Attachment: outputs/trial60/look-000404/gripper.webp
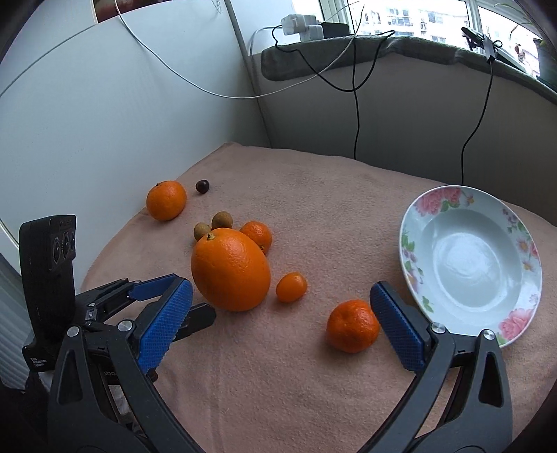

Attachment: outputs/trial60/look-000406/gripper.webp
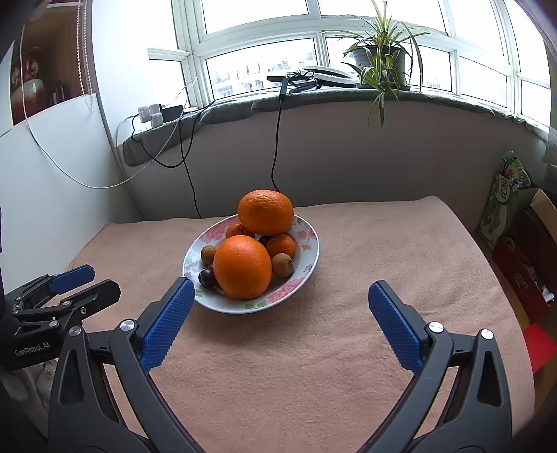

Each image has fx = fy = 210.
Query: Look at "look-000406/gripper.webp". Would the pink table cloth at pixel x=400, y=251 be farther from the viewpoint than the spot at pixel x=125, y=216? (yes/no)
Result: no
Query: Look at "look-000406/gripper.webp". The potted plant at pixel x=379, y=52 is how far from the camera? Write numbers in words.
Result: twenty-five centimetres
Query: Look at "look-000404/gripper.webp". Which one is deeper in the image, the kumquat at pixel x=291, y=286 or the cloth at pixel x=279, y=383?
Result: the kumquat
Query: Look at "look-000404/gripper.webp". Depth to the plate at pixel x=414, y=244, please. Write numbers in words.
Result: seventeen centimetres
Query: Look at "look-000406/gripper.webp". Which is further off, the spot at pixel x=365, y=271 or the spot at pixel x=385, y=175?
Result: the spot at pixel x=385, y=175
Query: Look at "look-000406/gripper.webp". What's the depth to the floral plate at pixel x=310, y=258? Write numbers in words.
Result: twenty-four centimetres
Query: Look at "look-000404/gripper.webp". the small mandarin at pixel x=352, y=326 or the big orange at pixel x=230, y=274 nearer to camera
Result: the small mandarin
